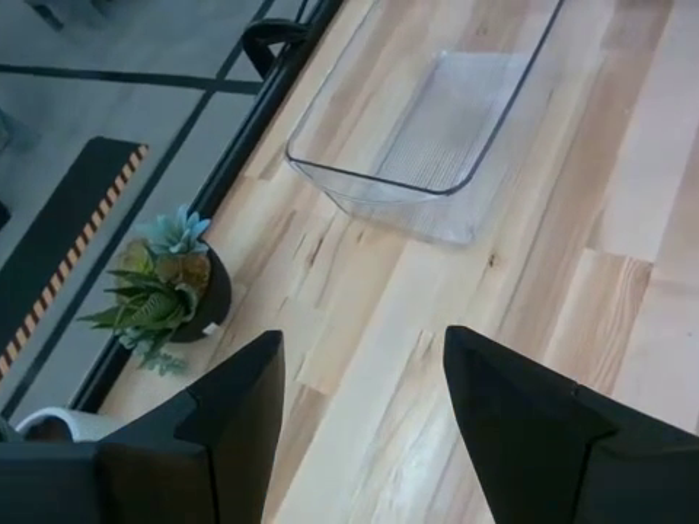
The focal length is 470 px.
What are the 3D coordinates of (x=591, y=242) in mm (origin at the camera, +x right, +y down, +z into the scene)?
(177, -14, 358)

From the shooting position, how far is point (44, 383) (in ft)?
5.584

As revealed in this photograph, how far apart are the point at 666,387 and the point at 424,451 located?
0.512 ft

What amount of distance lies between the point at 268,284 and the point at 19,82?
11.809ft

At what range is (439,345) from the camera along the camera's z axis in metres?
0.364

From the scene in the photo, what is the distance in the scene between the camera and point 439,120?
1.523ft

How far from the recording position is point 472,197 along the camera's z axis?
412 millimetres

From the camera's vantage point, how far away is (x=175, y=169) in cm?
199.8

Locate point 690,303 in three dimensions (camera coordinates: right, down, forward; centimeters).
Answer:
(22.0, 2.7, 31.8)

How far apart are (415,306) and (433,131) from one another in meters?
0.179

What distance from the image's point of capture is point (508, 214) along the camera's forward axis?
0.392 meters

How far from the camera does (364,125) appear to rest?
1.629ft

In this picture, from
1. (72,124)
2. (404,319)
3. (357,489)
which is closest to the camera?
(357,489)

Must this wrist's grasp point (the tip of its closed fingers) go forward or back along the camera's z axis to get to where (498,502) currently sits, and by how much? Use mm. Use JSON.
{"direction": "back", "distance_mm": 27}

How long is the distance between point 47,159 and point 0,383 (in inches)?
49.98

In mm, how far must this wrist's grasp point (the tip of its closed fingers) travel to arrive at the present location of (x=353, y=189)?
246

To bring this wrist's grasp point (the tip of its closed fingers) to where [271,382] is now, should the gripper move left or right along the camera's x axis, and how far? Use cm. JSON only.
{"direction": "left", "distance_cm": 1.7}

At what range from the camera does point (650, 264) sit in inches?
13.26

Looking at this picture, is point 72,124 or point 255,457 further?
point 72,124

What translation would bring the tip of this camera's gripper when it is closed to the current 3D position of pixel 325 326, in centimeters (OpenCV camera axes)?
(-2.4, 3.6, 29.6)

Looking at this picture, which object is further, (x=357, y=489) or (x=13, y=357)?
(x=13, y=357)

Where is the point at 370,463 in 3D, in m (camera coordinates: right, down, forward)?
(0.015, 0.146, 0.341)

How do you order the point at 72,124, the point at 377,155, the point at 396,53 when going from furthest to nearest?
the point at 72,124 > the point at 396,53 > the point at 377,155

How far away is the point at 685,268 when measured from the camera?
0.328 m

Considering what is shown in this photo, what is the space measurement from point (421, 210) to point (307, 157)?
15.1 cm

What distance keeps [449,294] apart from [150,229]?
25.6 centimetres
